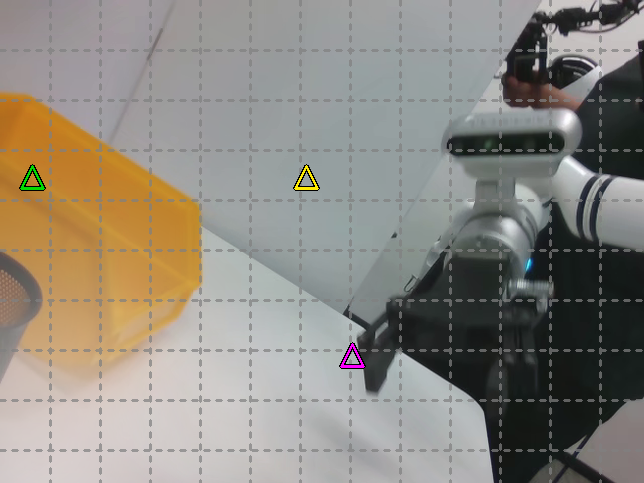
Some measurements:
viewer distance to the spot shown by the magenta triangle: 27.7 inches
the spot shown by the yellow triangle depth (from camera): 32.1 inches
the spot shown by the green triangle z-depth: 15.4 inches
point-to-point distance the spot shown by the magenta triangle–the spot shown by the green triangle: 16.5 inches
